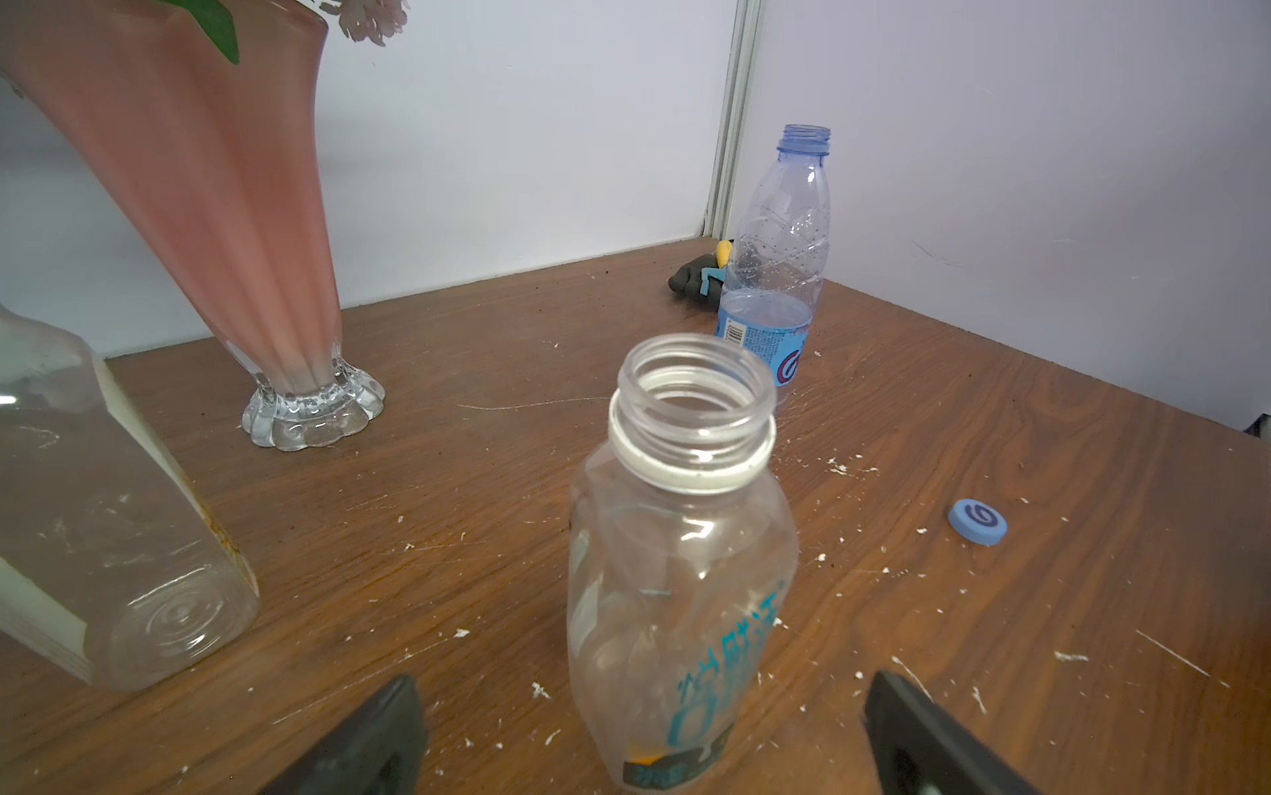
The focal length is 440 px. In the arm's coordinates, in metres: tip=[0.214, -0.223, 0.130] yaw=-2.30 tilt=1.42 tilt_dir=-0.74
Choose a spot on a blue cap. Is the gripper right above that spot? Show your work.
Blue cap: pixel (977, 523)
Spot straight below the gripper: below the picture
Error right in the picture ≈ 0.236 m
Error up in the picture ≈ 0.160 m
Picture right, in the arm's axes = (cos(yaw), sin(yaw)) = (cos(-2.30), sin(-2.30)) = (-0.666, -0.746)
Picture up, in the arm's axes = (-sin(yaw), cos(yaw)) = (0.746, -0.666)
Move = error right * picture right + error up * picture up = 0.236 * (-0.666, -0.746) + 0.160 * (0.746, -0.666) = (-0.038, -0.283) m
New position = tip + move = (0.214, -0.223) + (-0.038, -0.283) = (0.176, -0.506) m
Length of the move = sqrt((-0.038)^2 + (-0.283)^2) = 0.286 m
Lined up (within 0.02 m)? 0.286 >= 0.02, so no
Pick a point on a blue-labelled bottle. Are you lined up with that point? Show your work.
Blue-labelled bottle: pixel (772, 269)
Spot straight below the gripper: below the picture
Error right in the picture ≈ 0.095 m
Error up in the picture ≈ 0.257 m
Picture right, in the arm's axes = (cos(yaw), sin(yaw)) = (cos(-2.30), sin(-2.30)) = (-0.666, -0.746)
Picture up, in the arm's axes = (-sin(yaw), cos(yaw)) = (0.746, -0.666)
Move = error right * picture right + error up * picture up = 0.095 * (-0.666, -0.746) + 0.257 * (0.746, -0.666) = (0.128, -0.242) m
New position = tip + move = (0.214, -0.223) + (0.128, -0.242) = (0.342, -0.465) m
Length of the move = sqrt(0.128^2 + (-0.242)^2) = 0.274 m
Lined up (within 0.02 m)? 0.274 >= 0.02, so no
